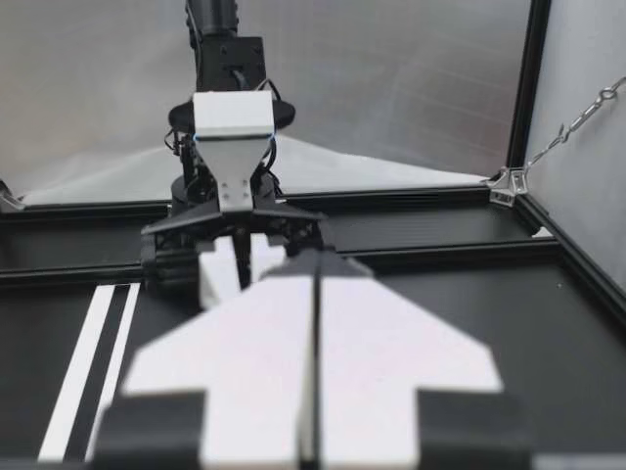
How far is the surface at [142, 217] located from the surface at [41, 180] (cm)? 20.2
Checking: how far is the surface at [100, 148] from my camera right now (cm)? 92.5
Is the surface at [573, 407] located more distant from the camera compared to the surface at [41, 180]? Nope.
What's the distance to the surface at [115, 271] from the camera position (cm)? 68.9
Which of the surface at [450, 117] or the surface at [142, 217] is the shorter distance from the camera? surface at [142, 217]
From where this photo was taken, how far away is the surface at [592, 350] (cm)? 59.2
